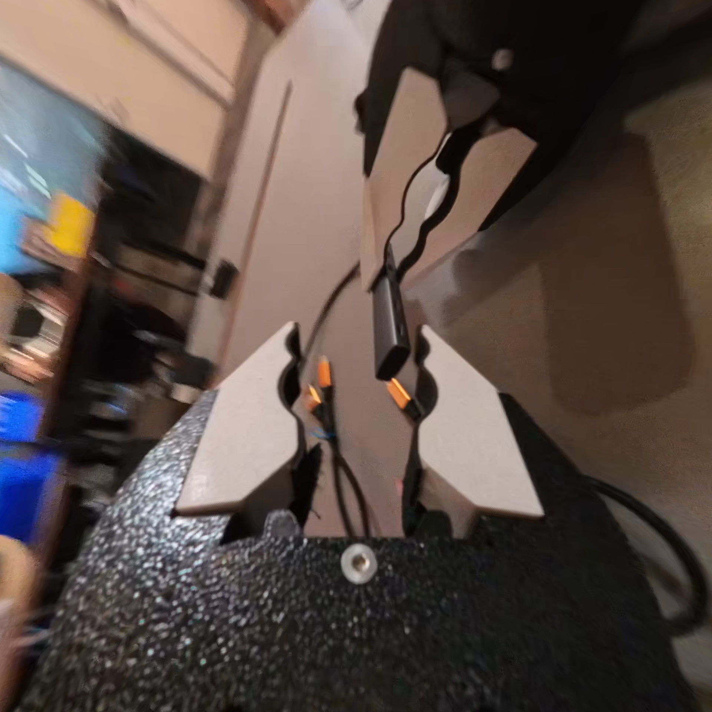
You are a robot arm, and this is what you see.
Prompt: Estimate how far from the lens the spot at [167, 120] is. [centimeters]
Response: Roughly 324.2 cm from the viewpoint.

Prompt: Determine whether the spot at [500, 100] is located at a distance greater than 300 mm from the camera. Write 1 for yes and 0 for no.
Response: 0

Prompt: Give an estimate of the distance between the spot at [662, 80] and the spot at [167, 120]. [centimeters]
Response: They're about 450.2 cm apart.

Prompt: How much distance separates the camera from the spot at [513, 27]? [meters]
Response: The camera is 0.106 m from the spot at [513, 27].

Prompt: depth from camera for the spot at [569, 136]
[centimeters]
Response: It's about 12.8 cm away.

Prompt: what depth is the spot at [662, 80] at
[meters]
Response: Its depth is about 0.143 m.

